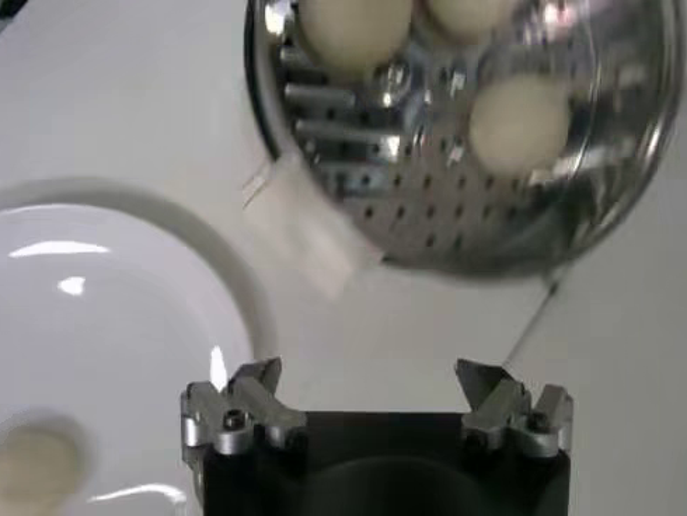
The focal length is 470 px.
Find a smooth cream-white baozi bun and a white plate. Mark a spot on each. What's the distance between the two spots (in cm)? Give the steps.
Smooth cream-white baozi bun: at (354, 30), depth: about 28.5 cm
White plate: at (67, 316), depth: about 41.5 cm
Gap in the image plane: about 31.9 cm
Depth gap = 41.5 - 28.5 = 13.0 cm
Straight-line distance = sqrt(gap in the image plane^2 + depth gap^2) = sqrt(31.9^2 + 13.0^2) = 34.4 cm
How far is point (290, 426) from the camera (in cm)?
14.4
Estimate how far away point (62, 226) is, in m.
0.395
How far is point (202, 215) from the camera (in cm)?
44.5
